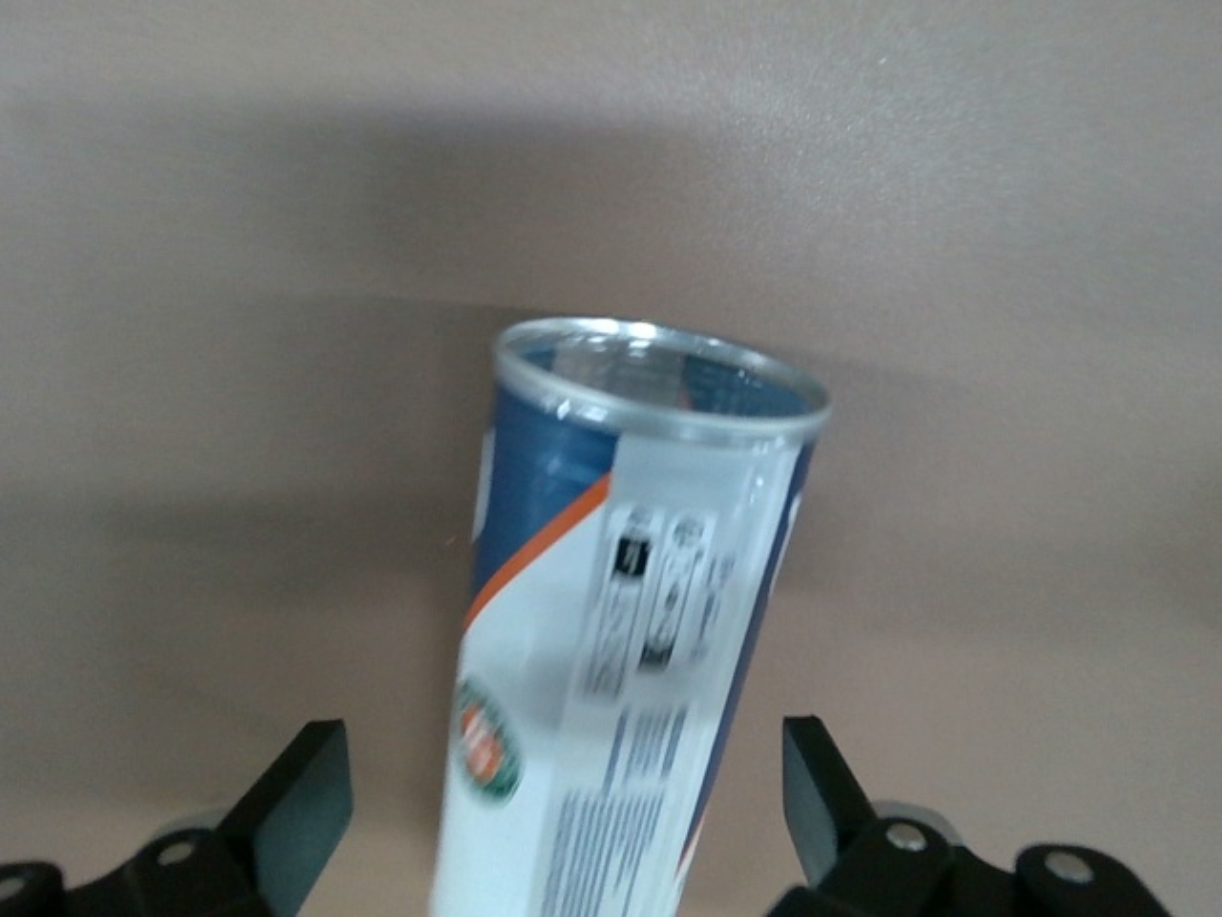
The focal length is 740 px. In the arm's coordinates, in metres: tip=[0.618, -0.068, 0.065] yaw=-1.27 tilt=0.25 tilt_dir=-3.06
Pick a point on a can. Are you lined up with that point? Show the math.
Can: at (642, 469)
Going straight down, the gripper lands at: (567, 730)
Gap right in the picture: about 0.016 m
Gap up in the picture: about 0.064 m
Picture right, in the arm's axes = (cos(yaw), sin(yaw)) = (cos(-1.27), sin(-1.27)) = (0.296, -0.955)
Picture up, in the arm's axes = (-sin(yaw), cos(yaw)) = (0.955, 0.296)
Move = gap right * picture right + gap up * picture up = 0.016 * (0.296, -0.955) + 0.064 * (0.955, 0.296) = (0.066, 0.004) m
Target = tip + move = (0.618, -0.068) + (0.066, 0.004) = (0.684, -0.064) m
Distance to move = sqrt(0.066^2 + 0.004^2) = 0.066 m
Lined up (within 0.02 m)? 0.066 >= 0.02, so no
